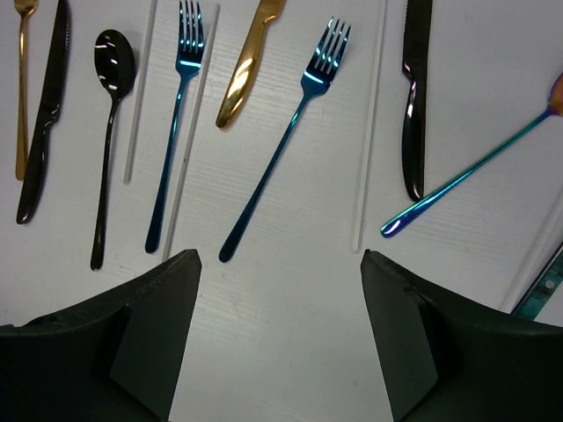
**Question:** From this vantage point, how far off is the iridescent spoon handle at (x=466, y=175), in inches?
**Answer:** 10.4

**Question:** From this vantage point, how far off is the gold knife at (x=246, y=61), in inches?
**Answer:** 11.2

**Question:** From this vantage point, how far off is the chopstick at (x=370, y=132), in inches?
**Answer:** 10.8

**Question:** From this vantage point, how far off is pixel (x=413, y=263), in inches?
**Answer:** 10.8

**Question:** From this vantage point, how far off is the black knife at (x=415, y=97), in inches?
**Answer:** 10.5

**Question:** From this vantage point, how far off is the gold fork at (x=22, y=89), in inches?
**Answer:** 12.5

